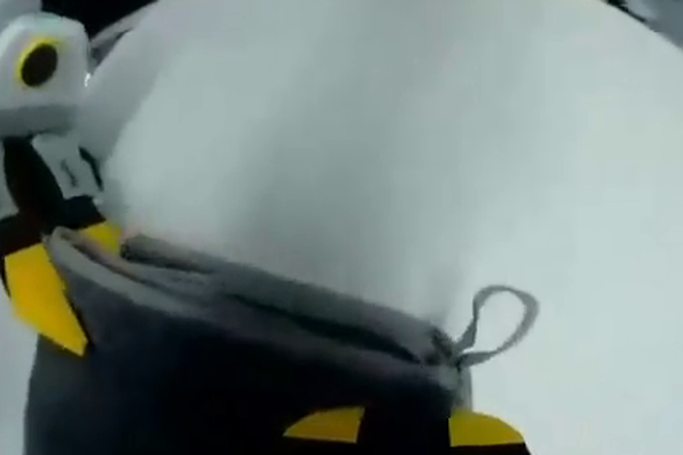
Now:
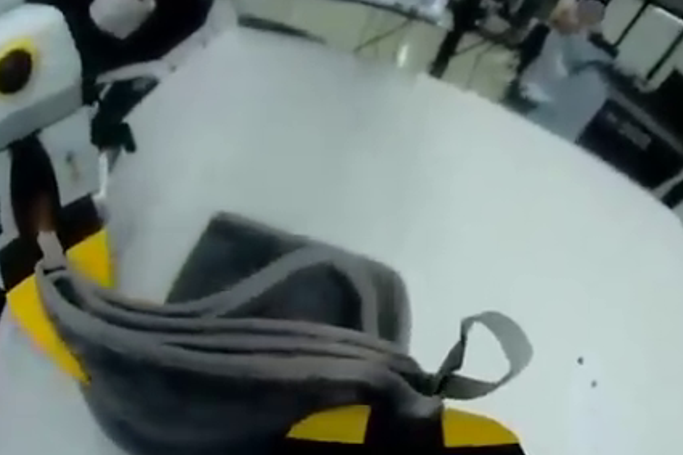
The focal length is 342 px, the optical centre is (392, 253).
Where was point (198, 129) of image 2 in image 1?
[160, 75]
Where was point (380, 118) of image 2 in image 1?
[445, 13]
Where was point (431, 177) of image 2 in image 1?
[537, 109]
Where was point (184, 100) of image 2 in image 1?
[154, 40]
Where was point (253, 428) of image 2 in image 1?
moved
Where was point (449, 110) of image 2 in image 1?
[554, 5]
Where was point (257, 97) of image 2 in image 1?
[251, 10]
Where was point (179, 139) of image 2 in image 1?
[134, 96]
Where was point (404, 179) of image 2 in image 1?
[489, 112]
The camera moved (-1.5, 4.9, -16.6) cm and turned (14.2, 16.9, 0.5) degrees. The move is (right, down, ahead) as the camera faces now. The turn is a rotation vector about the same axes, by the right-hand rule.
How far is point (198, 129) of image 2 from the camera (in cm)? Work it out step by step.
Same point in image 1: (160, 75)
Lens distortion: too large to triangulate
Depth by eye ~ 33.0 cm
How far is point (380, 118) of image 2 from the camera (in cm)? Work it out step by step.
Same point in image 1: (445, 13)
Lens distortion: too large to triangulate
Depth by eye ~ 43.8 cm
